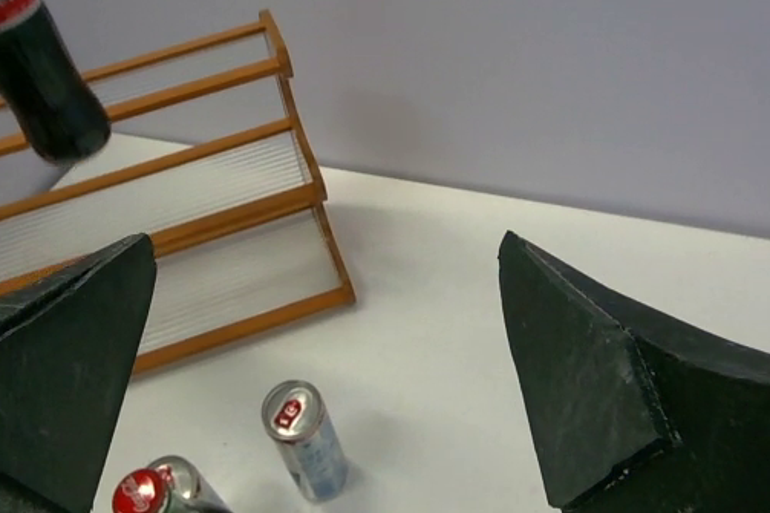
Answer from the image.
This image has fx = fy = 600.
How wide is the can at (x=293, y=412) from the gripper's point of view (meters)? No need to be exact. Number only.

0.05

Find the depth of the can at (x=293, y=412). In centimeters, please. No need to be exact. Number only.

49

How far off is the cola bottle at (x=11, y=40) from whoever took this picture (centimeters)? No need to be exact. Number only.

41

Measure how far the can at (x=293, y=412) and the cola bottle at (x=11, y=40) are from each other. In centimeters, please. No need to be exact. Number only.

35

